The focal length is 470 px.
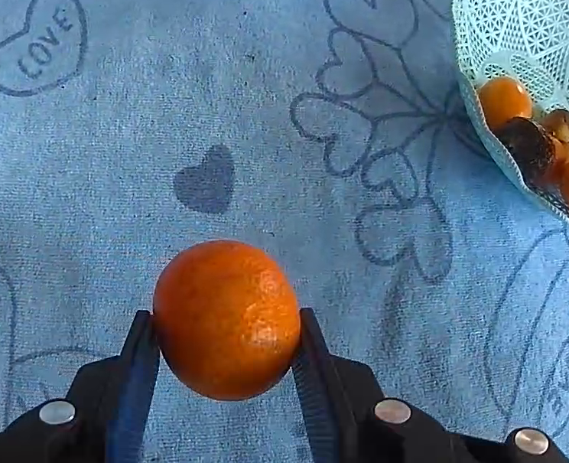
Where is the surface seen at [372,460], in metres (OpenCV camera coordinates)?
(0.016, 0.040, 0.075)

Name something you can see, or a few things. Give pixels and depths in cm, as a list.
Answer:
- blue cloth [0,158]: 20.2 cm
- basket [547,43]: 32.7 cm

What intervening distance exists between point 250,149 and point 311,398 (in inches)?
6.51

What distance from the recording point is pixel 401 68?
28.9 cm

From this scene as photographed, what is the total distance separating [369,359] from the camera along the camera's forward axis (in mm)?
229

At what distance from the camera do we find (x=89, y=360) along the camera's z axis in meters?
0.190

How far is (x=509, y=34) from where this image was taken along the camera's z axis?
1.058 ft

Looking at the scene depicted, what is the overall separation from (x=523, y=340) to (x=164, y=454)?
0.697ft

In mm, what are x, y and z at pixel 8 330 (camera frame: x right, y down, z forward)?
(-123, 47, 184)

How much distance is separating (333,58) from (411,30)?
0.075 metres

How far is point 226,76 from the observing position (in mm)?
253

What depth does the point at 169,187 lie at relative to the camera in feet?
0.740

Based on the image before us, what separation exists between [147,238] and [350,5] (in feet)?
0.677

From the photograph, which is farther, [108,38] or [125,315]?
[108,38]

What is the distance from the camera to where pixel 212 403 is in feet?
0.665

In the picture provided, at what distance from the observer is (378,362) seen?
0.753 feet

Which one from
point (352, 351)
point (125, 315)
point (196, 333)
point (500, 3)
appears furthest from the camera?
point (500, 3)

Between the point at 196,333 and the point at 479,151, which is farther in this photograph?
the point at 479,151
